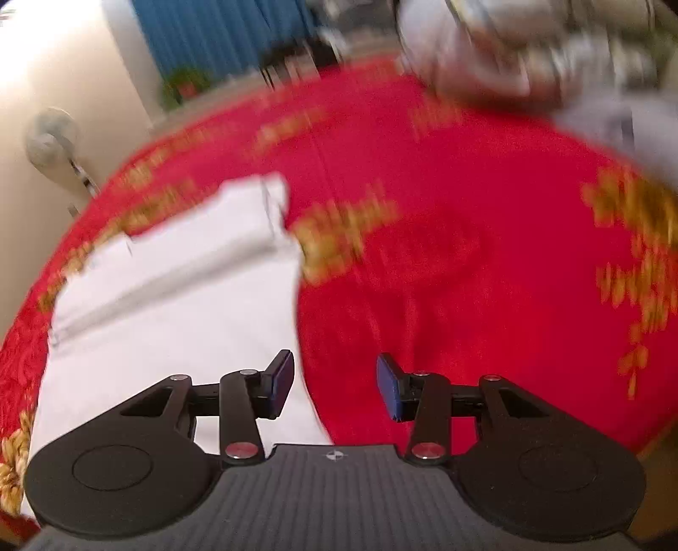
Question: Depth estimate for the spot at pixel (609, 271), please. (in cm) Round it. Spell it out.
Answer: Twenty-four centimetres.

Question: Give the pixel coordinates of the potted plant.
Answer: (186, 85)

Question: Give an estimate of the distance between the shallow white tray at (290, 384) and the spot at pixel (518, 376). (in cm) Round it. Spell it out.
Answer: Shallow white tray not found.

